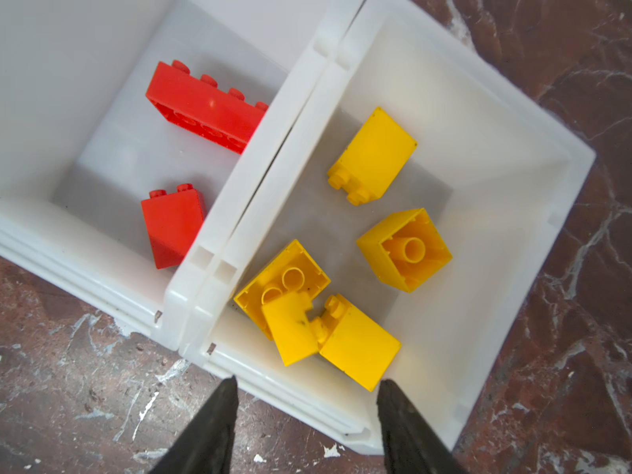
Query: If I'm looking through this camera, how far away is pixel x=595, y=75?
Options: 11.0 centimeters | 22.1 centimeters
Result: 22.1 centimeters
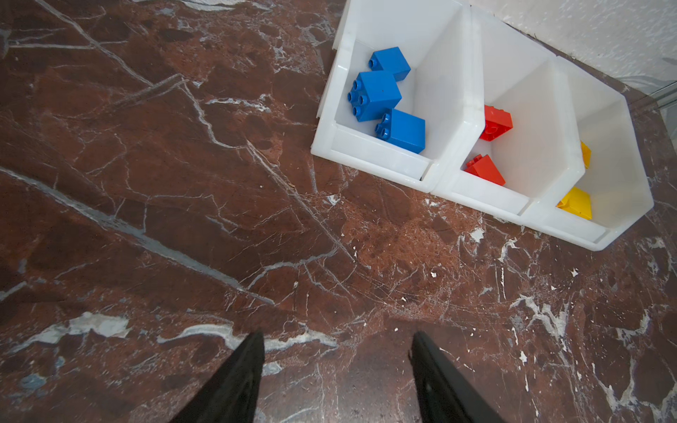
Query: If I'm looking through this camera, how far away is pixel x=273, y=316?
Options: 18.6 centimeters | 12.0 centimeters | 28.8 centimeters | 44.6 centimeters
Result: 18.6 centimeters
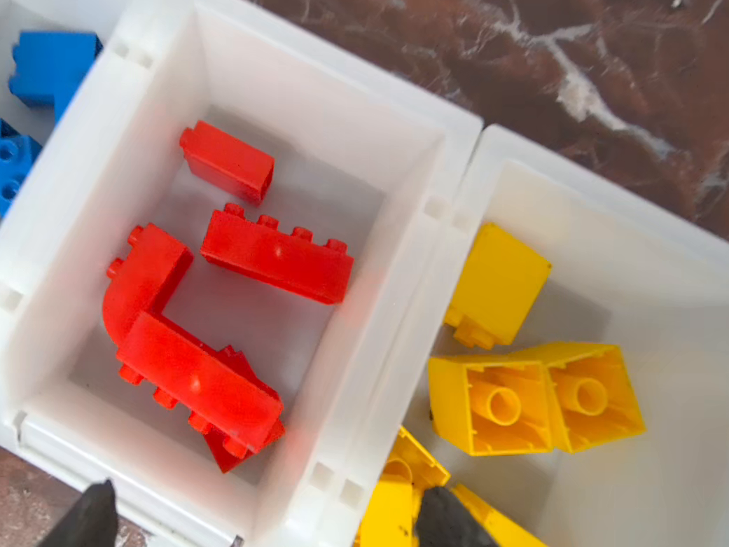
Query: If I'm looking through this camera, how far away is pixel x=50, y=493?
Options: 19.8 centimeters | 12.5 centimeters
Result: 19.8 centimeters
